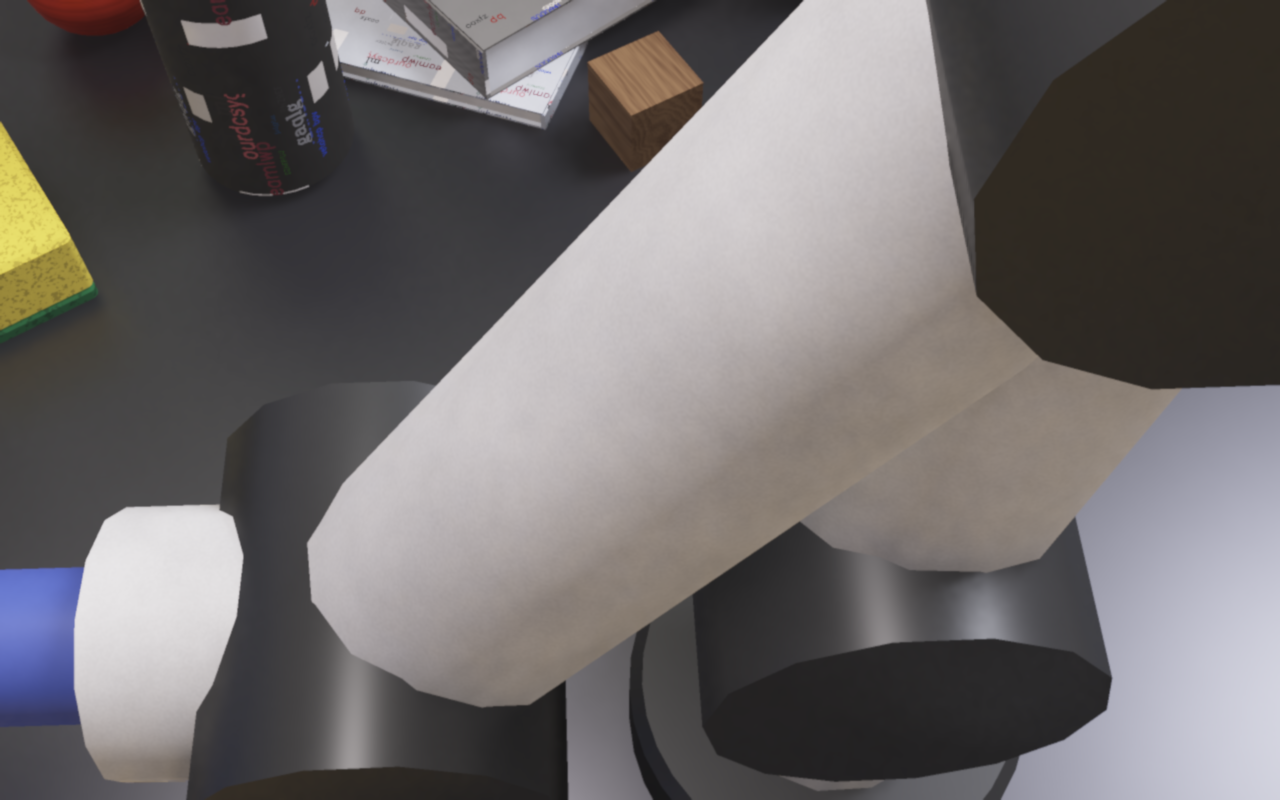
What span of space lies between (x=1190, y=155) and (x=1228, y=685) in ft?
1.201

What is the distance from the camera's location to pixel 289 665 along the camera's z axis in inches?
13.60

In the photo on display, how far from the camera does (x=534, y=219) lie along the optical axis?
0.600 meters

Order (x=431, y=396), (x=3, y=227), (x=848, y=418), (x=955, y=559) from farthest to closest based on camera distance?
(x=3, y=227) → (x=431, y=396) → (x=955, y=559) → (x=848, y=418)

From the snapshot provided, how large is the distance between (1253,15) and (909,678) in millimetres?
193

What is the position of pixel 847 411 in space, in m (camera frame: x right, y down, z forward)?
(0.035, 0.002, 0.251)

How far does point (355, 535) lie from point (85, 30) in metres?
0.389

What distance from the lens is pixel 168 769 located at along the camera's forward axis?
37.5 cm

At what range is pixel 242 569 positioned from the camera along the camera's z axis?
0.368 meters

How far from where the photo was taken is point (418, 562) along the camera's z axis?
1.047 ft

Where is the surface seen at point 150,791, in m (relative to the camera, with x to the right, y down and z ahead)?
(-0.157, 0.126, 0.475)

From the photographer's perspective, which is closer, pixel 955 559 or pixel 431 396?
pixel 955 559

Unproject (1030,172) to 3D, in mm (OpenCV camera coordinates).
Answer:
(47, -28, 180)

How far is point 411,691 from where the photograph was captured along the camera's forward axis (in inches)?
13.42

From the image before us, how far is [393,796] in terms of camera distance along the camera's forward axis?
1.144 feet

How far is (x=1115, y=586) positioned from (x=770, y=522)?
10.75 inches

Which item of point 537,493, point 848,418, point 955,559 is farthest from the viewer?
point 955,559

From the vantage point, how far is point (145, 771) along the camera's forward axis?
0.376 meters

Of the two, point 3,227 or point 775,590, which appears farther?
point 3,227

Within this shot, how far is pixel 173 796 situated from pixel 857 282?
0.338 m

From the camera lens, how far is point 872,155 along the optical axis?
0.221 meters

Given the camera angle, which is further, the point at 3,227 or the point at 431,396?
the point at 3,227

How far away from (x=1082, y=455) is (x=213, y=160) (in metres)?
0.417
